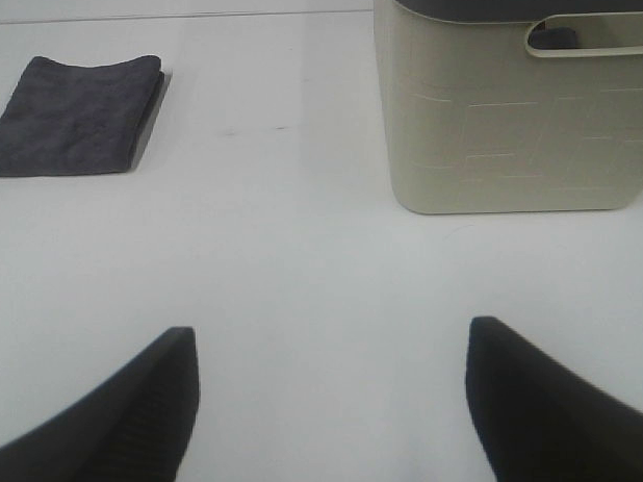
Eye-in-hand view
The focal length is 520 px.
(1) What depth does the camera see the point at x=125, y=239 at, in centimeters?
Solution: The camera is 45.8 cm from the point at x=125, y=239.
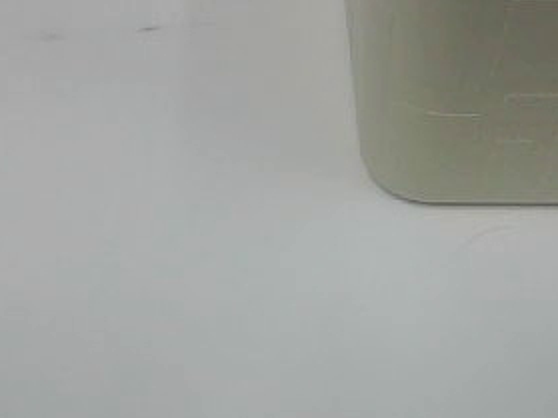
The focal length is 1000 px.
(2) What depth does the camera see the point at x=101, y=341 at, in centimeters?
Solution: The camera is 41.2 cm from the point at x=101, y=341.
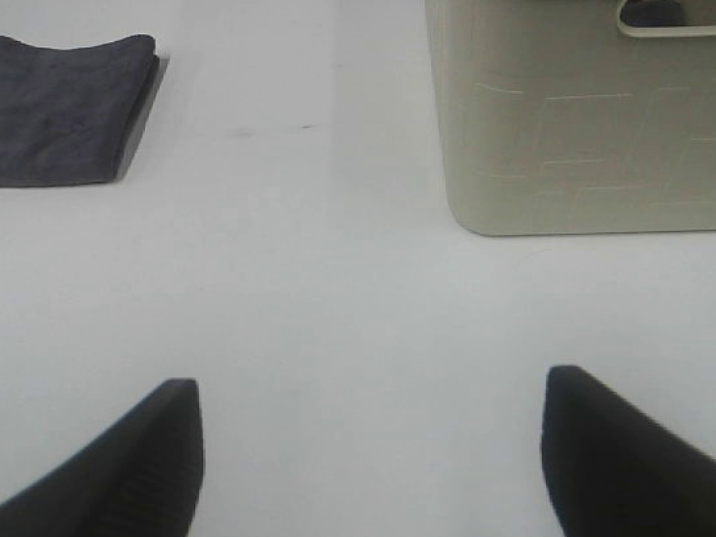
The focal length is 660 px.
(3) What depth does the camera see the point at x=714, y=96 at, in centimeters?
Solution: The camera is 34.7 cm from the point at x=714, y=96.
